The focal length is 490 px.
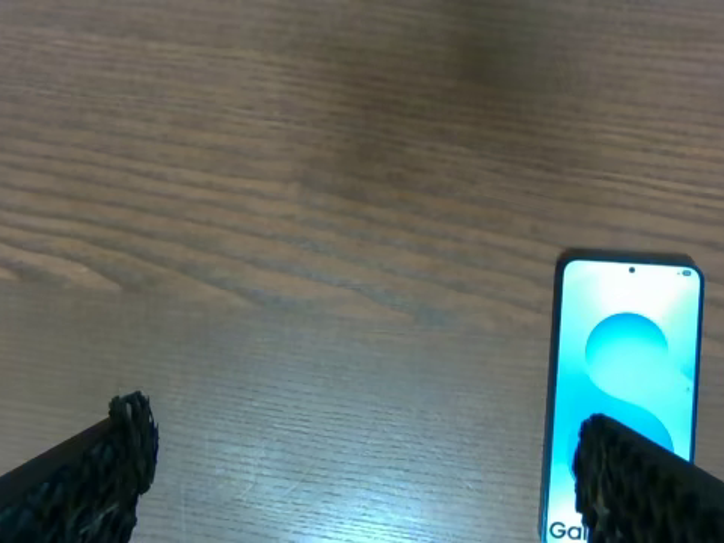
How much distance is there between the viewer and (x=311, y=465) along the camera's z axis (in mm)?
267

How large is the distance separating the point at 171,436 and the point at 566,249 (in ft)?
0.787

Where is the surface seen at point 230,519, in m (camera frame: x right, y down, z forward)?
(-0.072, 0.136, 0.268)

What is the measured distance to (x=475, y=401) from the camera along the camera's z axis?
0.872ft

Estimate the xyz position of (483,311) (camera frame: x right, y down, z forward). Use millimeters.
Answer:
(66, 22, 267)

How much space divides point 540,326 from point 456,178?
93 mm

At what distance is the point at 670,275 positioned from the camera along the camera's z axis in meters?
0.256

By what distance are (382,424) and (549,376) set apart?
0.309ft

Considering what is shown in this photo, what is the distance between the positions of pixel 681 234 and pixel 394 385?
17.7cm

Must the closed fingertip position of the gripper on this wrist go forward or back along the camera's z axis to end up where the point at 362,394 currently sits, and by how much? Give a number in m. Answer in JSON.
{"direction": "forward", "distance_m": 0.172}

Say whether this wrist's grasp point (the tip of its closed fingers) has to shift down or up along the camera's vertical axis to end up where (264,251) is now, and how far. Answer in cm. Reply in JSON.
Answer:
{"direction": "up", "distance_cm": 4.5}

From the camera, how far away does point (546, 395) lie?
0.265 meters

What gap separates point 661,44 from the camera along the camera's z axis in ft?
0.876

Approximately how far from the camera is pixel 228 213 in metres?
0.271

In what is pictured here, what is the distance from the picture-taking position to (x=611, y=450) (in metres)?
0.088

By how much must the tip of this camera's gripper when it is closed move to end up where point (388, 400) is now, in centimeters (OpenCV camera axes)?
(1.5, 3.6, 17.2)

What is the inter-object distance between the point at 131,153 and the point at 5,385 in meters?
0.148

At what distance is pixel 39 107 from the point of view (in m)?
0.275

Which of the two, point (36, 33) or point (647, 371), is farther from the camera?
point (36, 33)

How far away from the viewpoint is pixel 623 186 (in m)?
0.266

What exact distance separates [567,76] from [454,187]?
0.289 ft

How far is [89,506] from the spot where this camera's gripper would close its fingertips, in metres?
0.048

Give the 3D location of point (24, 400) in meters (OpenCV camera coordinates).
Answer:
(-0.188, 0.072, 0.272)
